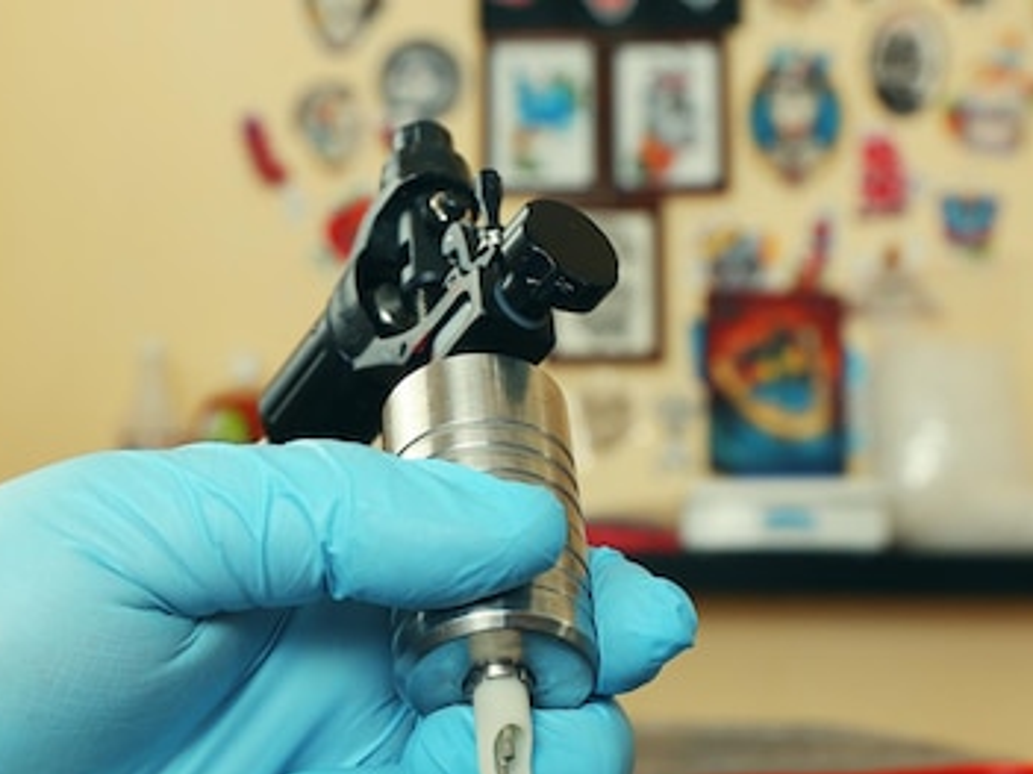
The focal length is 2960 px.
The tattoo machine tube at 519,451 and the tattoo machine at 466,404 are 1.0 centimetres apart.
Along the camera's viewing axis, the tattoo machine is 42.4 centimetres out.
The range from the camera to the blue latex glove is 43.0 centimetres.
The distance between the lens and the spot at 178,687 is 42.7 centimetres.
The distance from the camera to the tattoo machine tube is 42.4 centimetres.
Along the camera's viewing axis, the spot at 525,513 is 41.0 centimetres out.
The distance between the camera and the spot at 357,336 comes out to 46.3 centimetres.
